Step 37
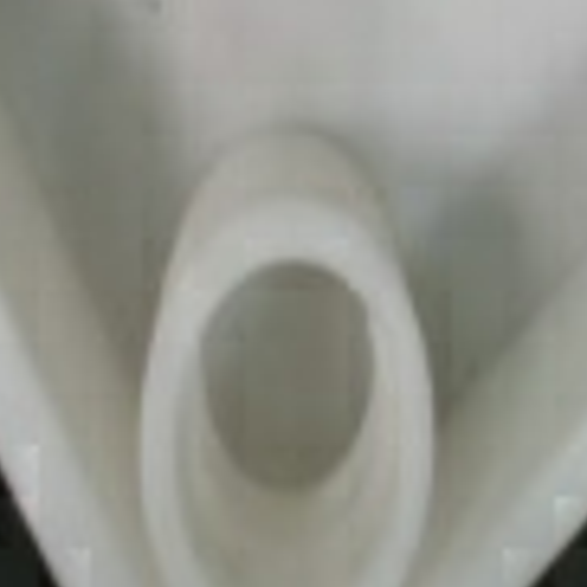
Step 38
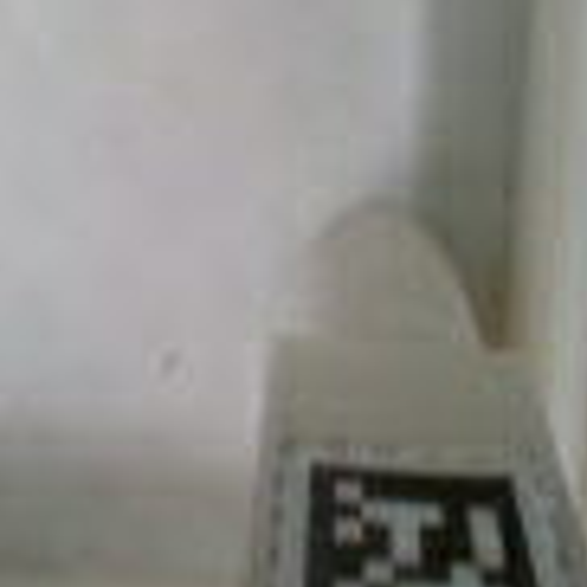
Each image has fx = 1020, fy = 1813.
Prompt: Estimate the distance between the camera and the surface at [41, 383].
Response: 6.2 inches

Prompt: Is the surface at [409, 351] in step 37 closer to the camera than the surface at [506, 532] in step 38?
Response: No

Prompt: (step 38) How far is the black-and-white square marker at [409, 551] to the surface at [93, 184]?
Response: 3.0 inches

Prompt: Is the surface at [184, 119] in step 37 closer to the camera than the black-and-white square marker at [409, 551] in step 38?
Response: No

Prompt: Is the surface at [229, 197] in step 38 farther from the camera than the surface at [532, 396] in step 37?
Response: Yes

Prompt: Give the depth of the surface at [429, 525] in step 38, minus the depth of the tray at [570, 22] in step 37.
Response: -1.7 inches

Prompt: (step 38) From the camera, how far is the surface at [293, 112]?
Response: 6.0 inches

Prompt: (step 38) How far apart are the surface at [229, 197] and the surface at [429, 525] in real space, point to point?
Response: 2.6 inches

